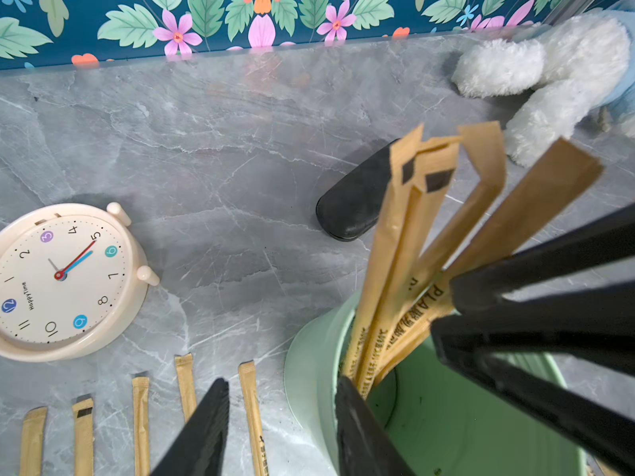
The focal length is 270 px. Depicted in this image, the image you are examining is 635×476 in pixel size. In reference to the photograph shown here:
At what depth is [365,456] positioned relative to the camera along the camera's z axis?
66mm

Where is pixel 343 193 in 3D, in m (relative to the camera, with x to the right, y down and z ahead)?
(0.025, -0.043, 0.285)

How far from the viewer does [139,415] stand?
0.201m

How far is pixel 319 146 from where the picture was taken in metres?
0.346

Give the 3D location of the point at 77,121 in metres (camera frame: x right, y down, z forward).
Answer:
(-0.287, -0.131, 0.286)

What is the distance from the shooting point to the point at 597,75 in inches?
14.73

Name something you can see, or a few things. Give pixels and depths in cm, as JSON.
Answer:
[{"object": "black oblong case", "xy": [355, 197], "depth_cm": 28.6}]

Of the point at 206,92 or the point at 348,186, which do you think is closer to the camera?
the point at 348,186

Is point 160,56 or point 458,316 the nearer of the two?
point 458,316

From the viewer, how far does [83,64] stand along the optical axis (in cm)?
31.9

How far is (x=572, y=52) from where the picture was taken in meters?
0.379

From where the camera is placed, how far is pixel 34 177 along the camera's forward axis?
0.251 meters

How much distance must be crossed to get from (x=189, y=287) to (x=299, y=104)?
26.6 cm

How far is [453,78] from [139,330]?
1.713 ft

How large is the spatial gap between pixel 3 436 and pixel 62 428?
4.1 centimetres

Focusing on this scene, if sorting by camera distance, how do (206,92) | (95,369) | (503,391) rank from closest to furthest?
(503,391), (95,369), (206,92)

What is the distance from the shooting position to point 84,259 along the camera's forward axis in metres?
0.209

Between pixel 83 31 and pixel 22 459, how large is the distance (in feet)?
1.416
